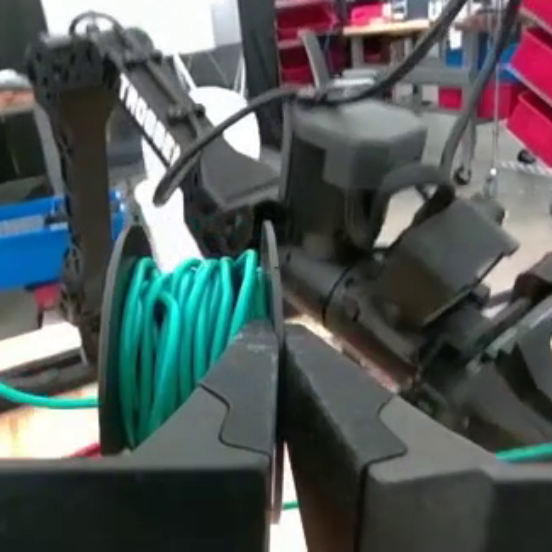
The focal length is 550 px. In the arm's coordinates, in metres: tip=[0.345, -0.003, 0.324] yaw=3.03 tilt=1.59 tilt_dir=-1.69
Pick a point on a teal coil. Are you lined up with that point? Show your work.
Teal coil: pixel (189, 340)
Where the gripper would land, going straight down: (280, 342)
Error right in the picture ≈ -0.017 m
Error up in the picture ≈ -0.003 m
Picture right, in the arm's axes = (cos(yaw), sin(yaw)) = (cos(3.03), sin(3.03)) = (-0.994, 0.111)
Picture up, in the arm's axes = (-sin(yaw), cos(yaw)) = (-0.111, -0.994)
Move = error right * picture right + error up * picture up = -0.017 * (-0.994, 0.111) + (-0.003) * (-0.111, -0.994) = (0.017, 0.001) m
New position = tip + move = (0.345, -0.003) + (0.017, 0.001) = (0.362, -0.002) m
Distance to move = sqrt(0.017^2 + 0.001^2) = 0.017 m
Lined up (within 0.02 m)? 0.017 < 0.02, so yes
